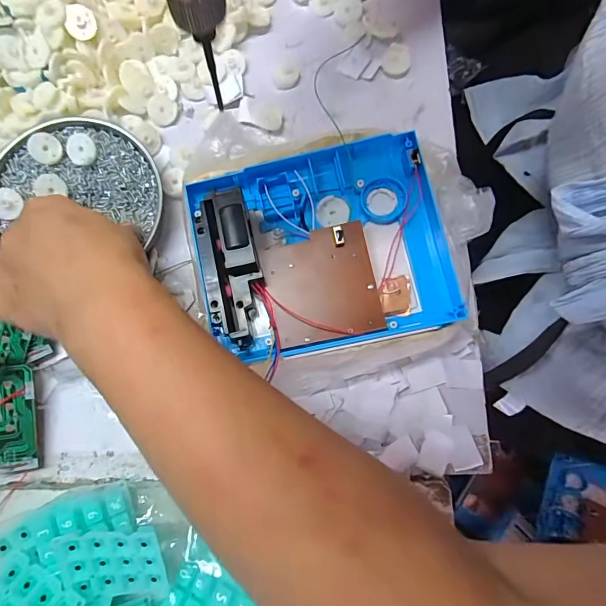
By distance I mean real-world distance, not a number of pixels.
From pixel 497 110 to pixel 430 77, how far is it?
3.90 inches

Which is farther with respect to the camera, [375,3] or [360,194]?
[375,3]

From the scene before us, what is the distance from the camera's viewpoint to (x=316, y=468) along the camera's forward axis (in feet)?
0.479

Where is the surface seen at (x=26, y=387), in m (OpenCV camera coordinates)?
(-0.198, 0.061, 0.261)

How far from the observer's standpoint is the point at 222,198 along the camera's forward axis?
24.1cm

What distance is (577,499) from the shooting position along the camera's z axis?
2.032 feet

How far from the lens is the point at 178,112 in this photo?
1.061 ft

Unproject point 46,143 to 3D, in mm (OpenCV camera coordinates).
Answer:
(-199, -123, 289)

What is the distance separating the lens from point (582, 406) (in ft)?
1.147

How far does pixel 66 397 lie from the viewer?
0.278 m

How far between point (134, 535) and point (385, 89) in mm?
372

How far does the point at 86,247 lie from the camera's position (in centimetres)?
19.2

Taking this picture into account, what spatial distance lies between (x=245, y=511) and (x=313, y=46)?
356 mm

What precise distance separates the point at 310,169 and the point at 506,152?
22.2 centimetres

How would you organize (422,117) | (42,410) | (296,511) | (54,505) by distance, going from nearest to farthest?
(296,511)
(54,505)
(42,410)
(422,117)

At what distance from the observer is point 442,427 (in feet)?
0.938

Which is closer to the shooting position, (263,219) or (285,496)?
(285,496)

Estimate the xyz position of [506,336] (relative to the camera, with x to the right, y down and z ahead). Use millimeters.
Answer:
(180, 31, 371)

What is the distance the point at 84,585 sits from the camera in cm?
21.7

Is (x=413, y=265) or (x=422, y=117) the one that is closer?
(x=413, y=265)

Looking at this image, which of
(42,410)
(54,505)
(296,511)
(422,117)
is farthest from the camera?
(422,117)

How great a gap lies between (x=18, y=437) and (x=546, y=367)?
16.54 inches

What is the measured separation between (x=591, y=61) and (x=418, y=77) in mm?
131
